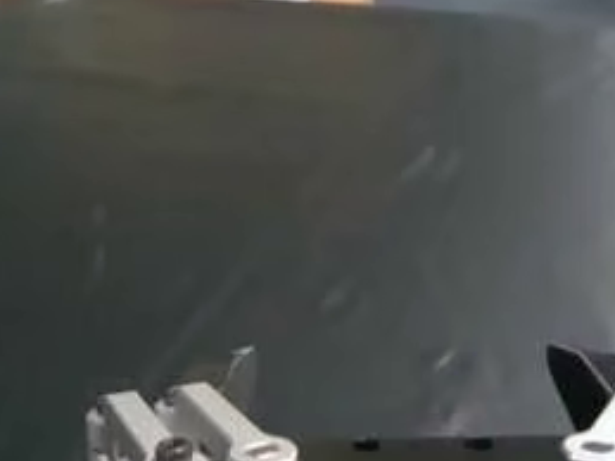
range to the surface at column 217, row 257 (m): 0.39
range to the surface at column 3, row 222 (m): 0.44
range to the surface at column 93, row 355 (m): 0.34
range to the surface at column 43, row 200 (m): 0.46
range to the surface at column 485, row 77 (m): 0.54
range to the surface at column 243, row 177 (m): 0.46
